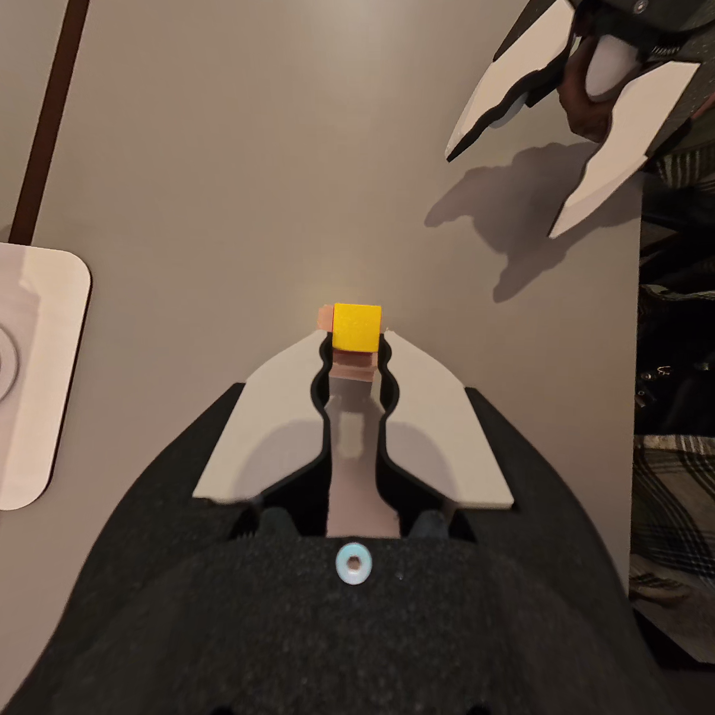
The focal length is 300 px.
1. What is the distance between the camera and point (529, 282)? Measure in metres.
Around 0.294 m.
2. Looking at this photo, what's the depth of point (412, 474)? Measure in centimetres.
Around 6.8 cm.
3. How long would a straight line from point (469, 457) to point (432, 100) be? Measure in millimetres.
Around 375 mm.
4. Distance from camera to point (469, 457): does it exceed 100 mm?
No.
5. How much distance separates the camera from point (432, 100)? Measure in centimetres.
Around 30.7 cm.
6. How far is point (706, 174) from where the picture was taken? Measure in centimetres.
Around 26.9 cm.
